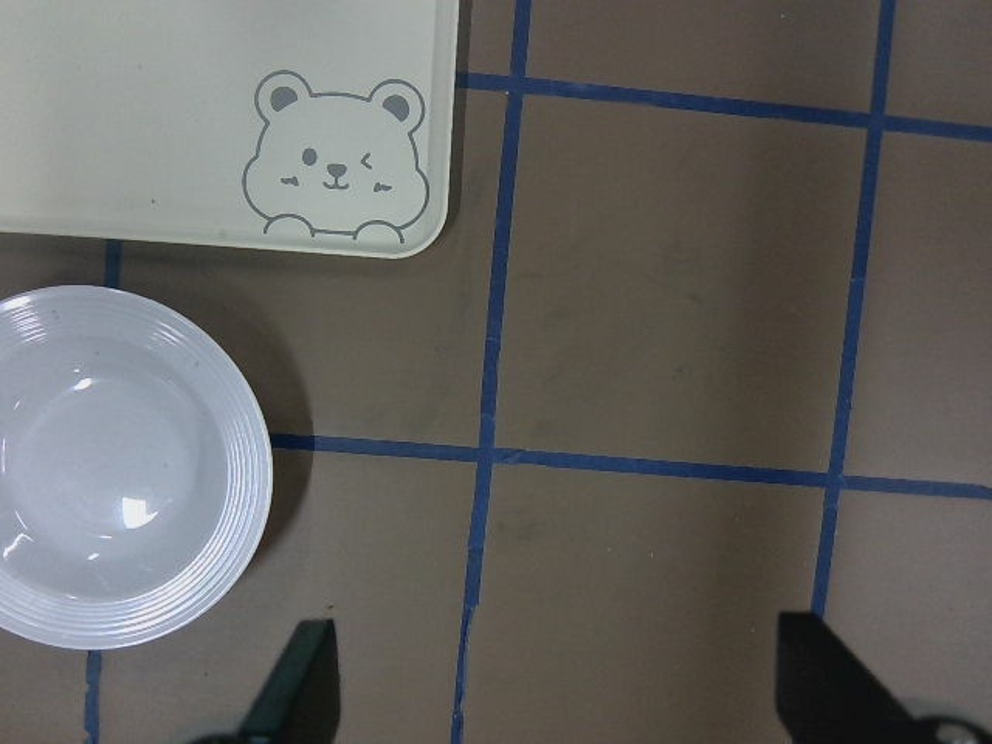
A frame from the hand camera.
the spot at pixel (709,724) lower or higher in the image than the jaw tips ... lower
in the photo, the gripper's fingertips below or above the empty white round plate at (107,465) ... below
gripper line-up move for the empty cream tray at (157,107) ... left 22.5 centimetres; up 18.9 centimetres
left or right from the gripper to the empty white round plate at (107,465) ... left
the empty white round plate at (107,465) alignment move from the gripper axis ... left 26.3 centimetres; down 3.5 centimetres
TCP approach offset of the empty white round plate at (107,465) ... 29.7 centimetres
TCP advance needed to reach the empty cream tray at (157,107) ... 30.8 centimetres
